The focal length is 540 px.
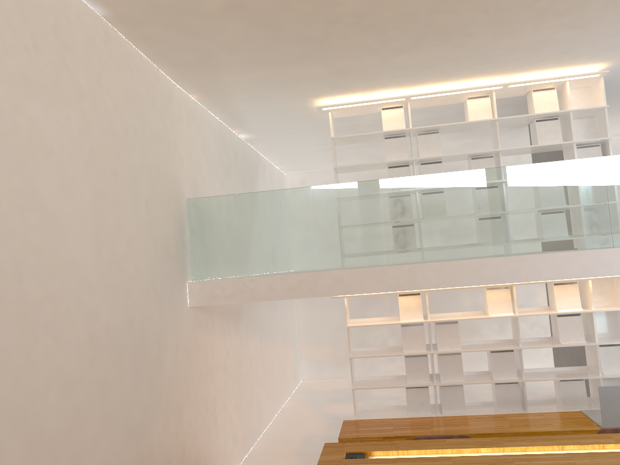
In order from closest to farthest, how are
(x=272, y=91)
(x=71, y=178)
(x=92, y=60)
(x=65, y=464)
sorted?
(x=65, y=464)
(x=71, y=178)
(x=92, y=60)
(x=272, y=91)

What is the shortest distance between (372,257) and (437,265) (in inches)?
22.3

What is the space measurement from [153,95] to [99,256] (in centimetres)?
166

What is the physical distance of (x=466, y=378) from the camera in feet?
18.9

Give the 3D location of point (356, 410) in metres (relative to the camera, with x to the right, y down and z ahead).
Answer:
(0.52, 1.96, 5.91)

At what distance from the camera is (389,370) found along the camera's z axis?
9761 mm

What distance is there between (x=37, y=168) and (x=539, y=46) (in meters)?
4.22

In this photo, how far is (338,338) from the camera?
993 cm

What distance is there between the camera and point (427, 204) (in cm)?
466

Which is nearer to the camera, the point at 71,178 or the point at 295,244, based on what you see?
the point at 71,178

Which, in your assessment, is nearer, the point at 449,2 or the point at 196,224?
the point at 449,2

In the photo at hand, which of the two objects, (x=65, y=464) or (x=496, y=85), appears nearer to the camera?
(x=65, y=464)

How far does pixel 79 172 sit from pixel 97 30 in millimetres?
1080

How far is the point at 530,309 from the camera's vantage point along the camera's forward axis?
230 inches

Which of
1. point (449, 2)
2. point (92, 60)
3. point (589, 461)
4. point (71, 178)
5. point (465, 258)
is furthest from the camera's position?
point (465, 258)

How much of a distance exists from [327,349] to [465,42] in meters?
6.65

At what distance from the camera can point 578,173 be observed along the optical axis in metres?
4.50

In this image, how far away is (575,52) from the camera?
5027 millimetres

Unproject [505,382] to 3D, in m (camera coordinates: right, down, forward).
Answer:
(2.12, 1.63, 5.81)

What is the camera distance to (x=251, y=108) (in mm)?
5914

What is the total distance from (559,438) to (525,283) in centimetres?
307

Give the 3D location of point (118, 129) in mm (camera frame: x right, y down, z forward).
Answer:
(-1362, -729, 3816)

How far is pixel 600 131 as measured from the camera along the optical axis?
5688 millimetres
